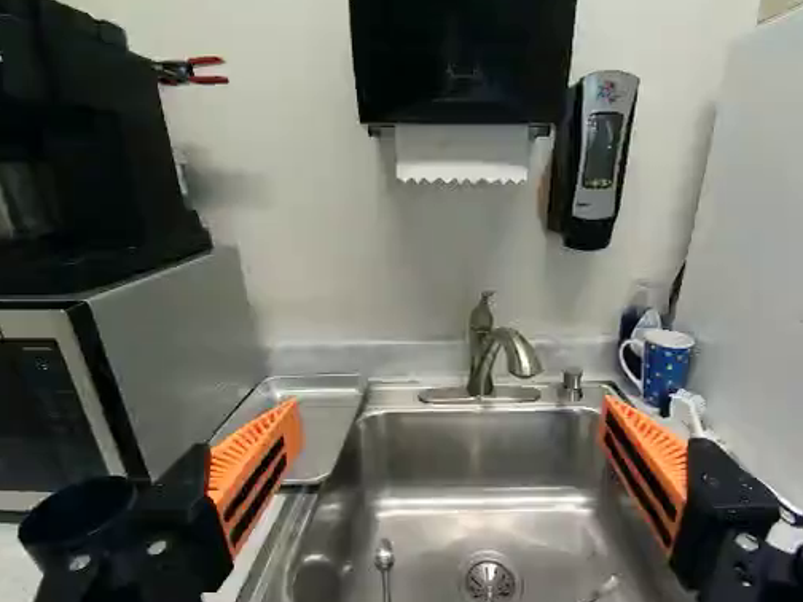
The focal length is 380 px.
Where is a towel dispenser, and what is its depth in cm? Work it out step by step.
Location: (464, 26)
Edge pixels: (351, 25), (574, 25)
Apparent size = 574 - 351 = 223 px
Physical size ≈ 29.1 cm
Distance = focal length × physical size / apparent size = 380 × 29.1 / 223 = 49.6 cm
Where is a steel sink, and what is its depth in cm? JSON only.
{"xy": [472, 473], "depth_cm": 81.0}
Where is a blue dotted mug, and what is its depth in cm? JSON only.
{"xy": [668, 363], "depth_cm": 72.9}
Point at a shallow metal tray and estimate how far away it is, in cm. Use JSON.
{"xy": [327, 402], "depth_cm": 80.4}
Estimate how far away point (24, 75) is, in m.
0.38
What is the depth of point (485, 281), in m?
0.84
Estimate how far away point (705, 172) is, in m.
0.73
